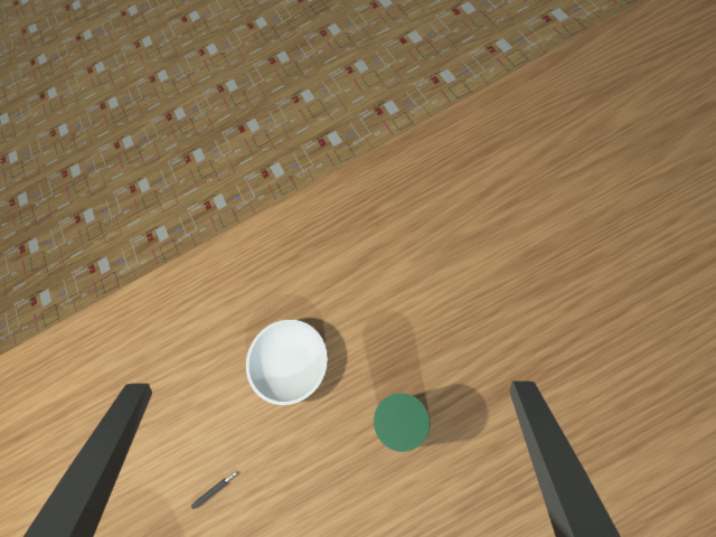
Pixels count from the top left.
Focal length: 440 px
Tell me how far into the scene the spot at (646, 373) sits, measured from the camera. 42.3cm.
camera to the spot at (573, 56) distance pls 55.8cm.
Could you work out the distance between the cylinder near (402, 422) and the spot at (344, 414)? 9.4cm.
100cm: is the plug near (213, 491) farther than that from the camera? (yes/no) No.
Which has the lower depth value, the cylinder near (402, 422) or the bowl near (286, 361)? The cylinder.
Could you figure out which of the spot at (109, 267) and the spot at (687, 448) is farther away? The spot at (109, 267).
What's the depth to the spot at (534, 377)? 43.8cm.
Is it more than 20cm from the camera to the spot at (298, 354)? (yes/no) Yes.
